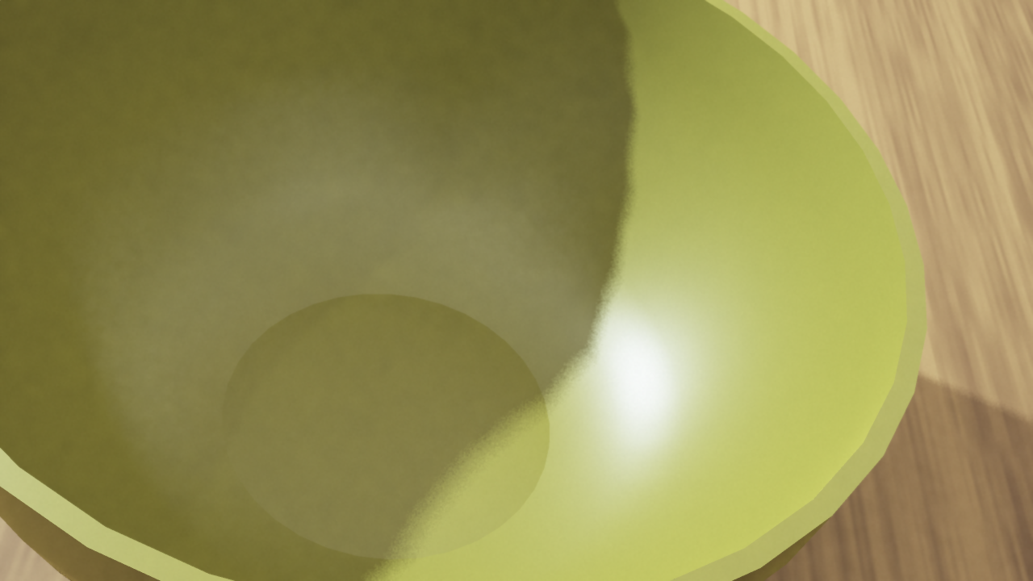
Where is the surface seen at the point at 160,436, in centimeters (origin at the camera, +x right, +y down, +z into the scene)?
(-6.2, 2.5, 21.5)

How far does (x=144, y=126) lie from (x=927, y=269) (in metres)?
0.177

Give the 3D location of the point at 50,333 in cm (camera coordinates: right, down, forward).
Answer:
(-7.8, 0.7, 20.6)

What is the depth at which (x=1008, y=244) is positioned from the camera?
0.987 feet

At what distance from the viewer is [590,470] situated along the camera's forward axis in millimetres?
226

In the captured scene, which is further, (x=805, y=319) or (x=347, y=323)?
(x=347, y=323)

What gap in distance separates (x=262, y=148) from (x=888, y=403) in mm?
135

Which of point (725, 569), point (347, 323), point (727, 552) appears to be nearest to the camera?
point (725, 569)

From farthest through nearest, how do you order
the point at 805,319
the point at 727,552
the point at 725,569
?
the point at 805,319 → the point at 727,552 → the point at 725,569

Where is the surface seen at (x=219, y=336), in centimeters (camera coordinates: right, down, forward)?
(-5.6, 0.9, 23.4)

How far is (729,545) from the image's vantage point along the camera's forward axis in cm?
18.6

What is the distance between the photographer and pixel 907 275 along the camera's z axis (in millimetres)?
186

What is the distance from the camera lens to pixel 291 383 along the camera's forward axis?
0.231 metres

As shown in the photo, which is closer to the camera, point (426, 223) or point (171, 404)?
point (171, 404)

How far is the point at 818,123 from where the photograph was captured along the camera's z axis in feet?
0.707

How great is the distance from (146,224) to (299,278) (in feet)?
0.105

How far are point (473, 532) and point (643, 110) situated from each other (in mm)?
89

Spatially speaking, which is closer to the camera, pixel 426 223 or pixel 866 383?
pixel 866 383

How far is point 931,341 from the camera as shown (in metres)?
0.273

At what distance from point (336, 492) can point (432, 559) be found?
2.1 cm

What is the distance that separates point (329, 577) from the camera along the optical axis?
0.668ft

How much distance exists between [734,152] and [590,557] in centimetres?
8.0

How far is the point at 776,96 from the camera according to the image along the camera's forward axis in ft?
0.732
